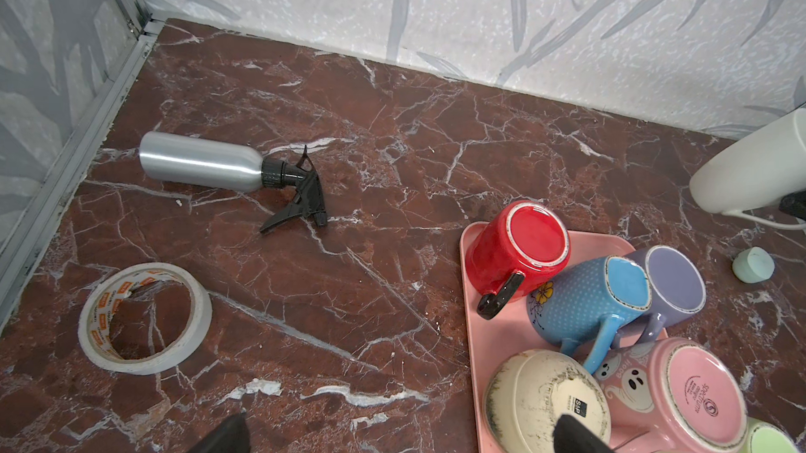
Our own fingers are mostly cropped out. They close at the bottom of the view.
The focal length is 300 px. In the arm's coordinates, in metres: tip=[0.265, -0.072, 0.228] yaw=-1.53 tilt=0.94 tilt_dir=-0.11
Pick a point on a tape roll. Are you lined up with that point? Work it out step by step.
Tape roll: at (98, 315)
Going straight down, the gripper lands at: (354, 427)
Error right in the picture ≈ -0.230 m
Error up in the picture ≈ 0.085 m
Picture right, in the arm's axes = (cos(yaw), sin(yaw)) = (cos(-1.53), sin(-1.53)) = (0.041, -0.999)
Picture up, in the arm's axes = (-sin(yaw), cos(yaw)) = (0.999, 0.041)
Move = error right · picture right + error up · picture up = -0.230 · (0.041, -0.999) + 0.085 · (0.999, 0.041) = (0.075, 0.233) m
New position = tip + move = (0.265, -0.072) + (0.075, 0.233) = (0.340, 0.161) m
Length of the move = √(0.075² + 0.233²) = 0.245 m
Lined up (within 0.02 m)? 0.245 ≥ 0.02, so no
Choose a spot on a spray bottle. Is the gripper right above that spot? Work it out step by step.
Spray bottle: at (199, 161)
Going straight down, the gripper lands at: (354, 427)
Error right in the picture ≈ -0.180 m
Error up in the picture ≈ 0.237 m
Picture right, in the arm's axes = (cos(yaw), sin(yaw)) = (cos(-1.53), sin(-1.53)) = (0.041, -0.999)
Picture up, in the arm's axes = (-sin(yaw), cos(yaw)) = (0.999, 0.041)
Move = error right · picture right + error up · picture up = -0.180 · (0.041, -0.999) + 0.237 · (0.999, 0.041) = (0.229, 0.190) m
New position = tip + move = (0.265, -0.072) + (0.229, 0.190) = (0.494, 0.118) m
Length of the move = √(0.229² + 0.190²) = 0.298 m
Lined up (within 0.02 m)? 0.298 ≥ 0.02, so no
